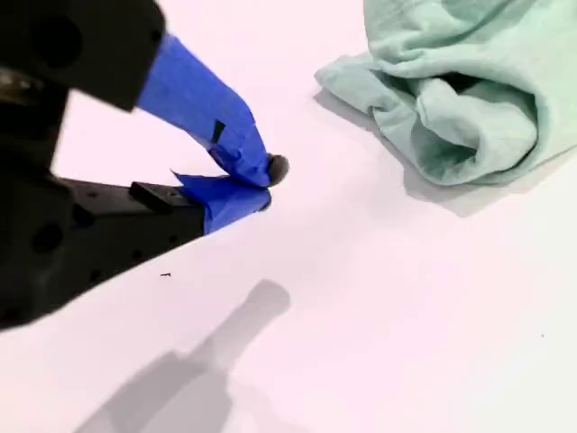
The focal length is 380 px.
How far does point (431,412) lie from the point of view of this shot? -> approx. 4.2 inches
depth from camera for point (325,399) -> approx. 4.7 inches
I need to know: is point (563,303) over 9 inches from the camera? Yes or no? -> no
